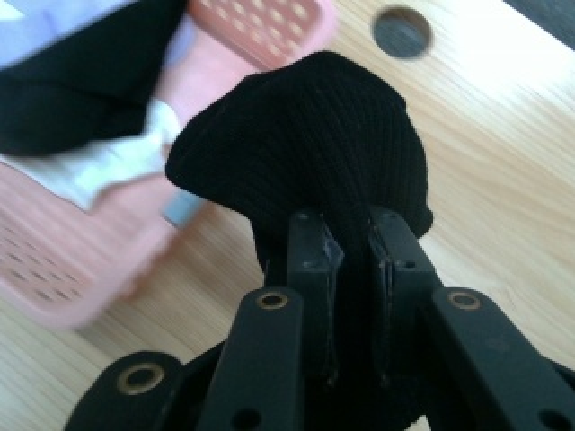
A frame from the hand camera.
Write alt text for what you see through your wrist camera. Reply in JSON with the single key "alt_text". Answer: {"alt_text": "A gripper holds a black ribbed fabric item above a light wooden surface, beside a pink plastic basket with more fabric in it."}
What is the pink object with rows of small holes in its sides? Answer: A plastic basket
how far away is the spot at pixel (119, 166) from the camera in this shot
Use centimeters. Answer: 25.9 centimeters
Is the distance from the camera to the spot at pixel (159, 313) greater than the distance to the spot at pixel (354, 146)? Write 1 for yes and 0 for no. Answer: 1
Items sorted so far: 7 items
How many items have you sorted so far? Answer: I have sorted 7 items so far.
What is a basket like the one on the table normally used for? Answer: It is normally used for holding and carrying small items such as laundry.
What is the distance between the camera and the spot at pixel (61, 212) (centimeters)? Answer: 25.8 centimeters
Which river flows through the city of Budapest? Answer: The Danube
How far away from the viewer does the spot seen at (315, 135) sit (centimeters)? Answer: 10.7 centimeters
